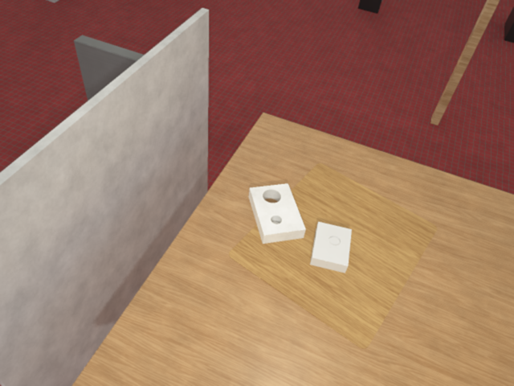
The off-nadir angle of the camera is 43 deg.
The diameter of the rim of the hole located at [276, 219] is 2.6 cm.
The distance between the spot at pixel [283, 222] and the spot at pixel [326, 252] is 11.6 cm.
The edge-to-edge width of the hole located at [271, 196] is 4.4 cm.
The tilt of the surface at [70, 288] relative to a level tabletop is 90 deg.
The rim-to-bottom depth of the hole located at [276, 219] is 2.3 cm.
